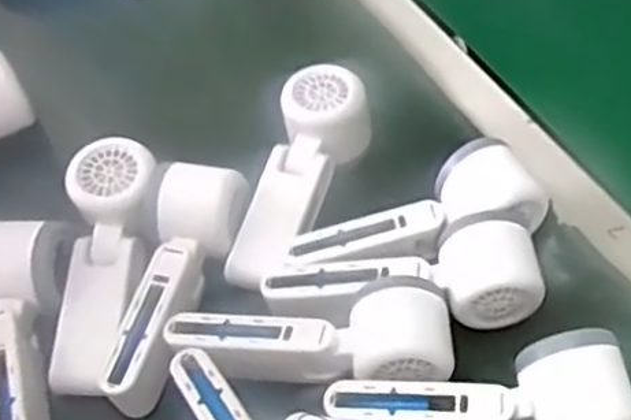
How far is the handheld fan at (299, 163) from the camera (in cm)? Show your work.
Edges: (329, 63), (256, 289)
Actual span ~ 16.3 cm
Span in pixels = sqrt((329 - 256)**2 + (289 - 63)**2) = 237 px
Focal length ~ 860 px
Distance from the camera = focal length * actual span / span in pixels = 860 * 16.3 / 237 = 59.1 cm
